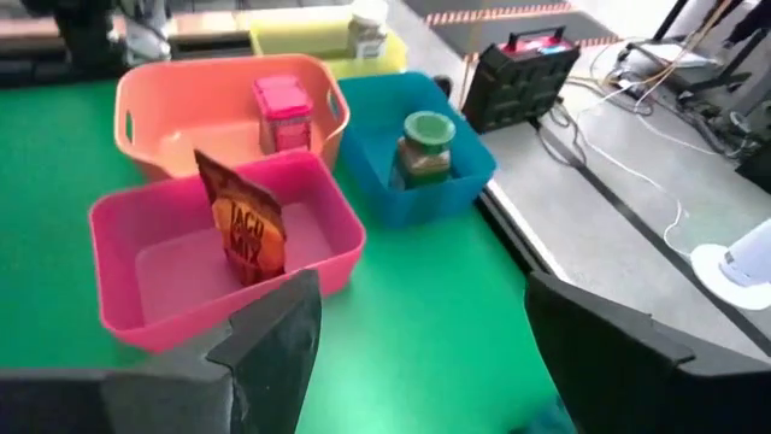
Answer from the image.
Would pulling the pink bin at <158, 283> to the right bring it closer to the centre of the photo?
yes
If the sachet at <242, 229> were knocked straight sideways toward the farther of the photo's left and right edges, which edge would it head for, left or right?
right
